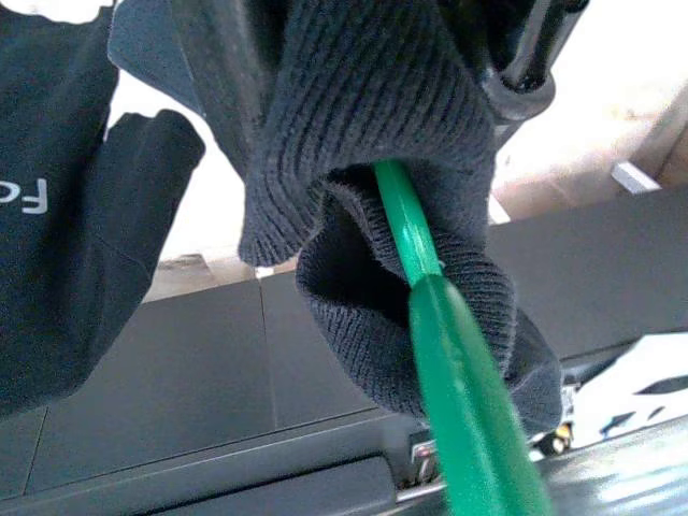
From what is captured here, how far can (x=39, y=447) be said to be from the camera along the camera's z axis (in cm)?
68.9

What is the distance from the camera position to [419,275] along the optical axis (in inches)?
2.88

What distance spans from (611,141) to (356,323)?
1.257m

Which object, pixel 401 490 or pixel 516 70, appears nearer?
pixel 516 70

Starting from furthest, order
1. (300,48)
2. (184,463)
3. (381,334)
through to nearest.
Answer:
(184,463), (381,334), (300,48)

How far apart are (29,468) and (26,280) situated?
1.886 ft

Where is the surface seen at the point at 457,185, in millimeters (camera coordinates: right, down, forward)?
(19, -14, 72)

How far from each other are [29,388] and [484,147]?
29.0 cm

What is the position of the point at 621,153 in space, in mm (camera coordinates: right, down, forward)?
(734, -306, 1125)

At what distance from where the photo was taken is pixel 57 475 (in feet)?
2.160

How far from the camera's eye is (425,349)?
6.3 cm

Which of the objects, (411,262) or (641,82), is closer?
(411,262)

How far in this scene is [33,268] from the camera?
28.7cm

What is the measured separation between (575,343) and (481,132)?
73.6cm

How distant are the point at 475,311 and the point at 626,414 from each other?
0.828 m

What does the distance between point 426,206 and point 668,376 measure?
0.799 meters

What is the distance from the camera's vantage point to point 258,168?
6.3cm

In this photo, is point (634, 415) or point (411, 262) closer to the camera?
point (411, 262)

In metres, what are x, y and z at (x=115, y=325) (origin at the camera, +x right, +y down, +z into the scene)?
(-0.170, 0.042, 0.316)

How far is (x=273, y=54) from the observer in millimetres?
60

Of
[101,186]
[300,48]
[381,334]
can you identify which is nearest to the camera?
[300,48]

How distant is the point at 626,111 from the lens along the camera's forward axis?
1.031m

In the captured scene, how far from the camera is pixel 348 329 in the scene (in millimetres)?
91
